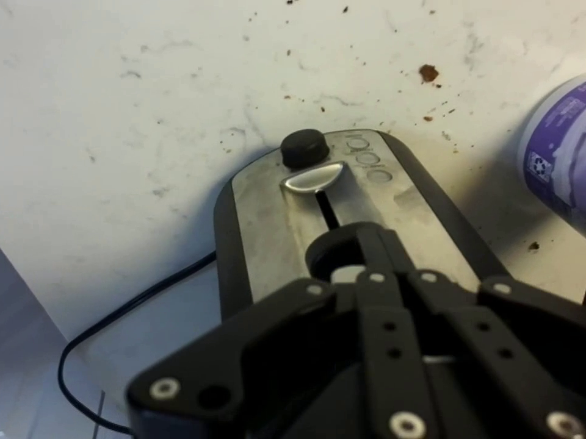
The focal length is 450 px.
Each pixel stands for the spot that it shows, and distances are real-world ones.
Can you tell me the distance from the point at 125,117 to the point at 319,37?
0.13 m

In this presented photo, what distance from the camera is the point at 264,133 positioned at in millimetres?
301

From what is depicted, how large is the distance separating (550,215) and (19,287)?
0.82 m

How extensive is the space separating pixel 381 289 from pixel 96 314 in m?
0.31

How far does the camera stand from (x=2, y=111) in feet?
0.87

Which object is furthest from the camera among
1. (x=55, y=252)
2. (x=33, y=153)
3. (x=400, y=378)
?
(x=55, y=252)

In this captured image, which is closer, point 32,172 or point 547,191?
point 32,172

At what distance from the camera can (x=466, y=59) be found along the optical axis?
0.30 meters

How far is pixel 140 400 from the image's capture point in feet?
0.27

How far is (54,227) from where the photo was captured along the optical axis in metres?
0.31

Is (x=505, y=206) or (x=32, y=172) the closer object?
(x=32, y=172)

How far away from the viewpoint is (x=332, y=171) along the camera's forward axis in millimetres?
256

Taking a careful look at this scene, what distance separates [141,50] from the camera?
10.22 inches

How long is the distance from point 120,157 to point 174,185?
0.128 feet

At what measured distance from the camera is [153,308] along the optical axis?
36.8cm

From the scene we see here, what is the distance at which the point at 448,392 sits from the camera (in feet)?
0.29

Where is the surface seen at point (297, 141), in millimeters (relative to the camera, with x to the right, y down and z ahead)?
(3, -46, 264)

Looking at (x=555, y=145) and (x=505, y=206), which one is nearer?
(x=555, y=145)

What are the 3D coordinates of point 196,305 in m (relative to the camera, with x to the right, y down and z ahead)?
(-0.080, 0.072, 0.374)

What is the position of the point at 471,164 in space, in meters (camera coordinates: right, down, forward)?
(0.138, -0.042, 0.346)

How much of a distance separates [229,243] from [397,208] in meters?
0.09

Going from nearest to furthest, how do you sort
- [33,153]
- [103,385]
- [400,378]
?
1. [400,378]
2. [33,153]
3. [103,385]

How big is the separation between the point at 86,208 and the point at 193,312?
124 mm
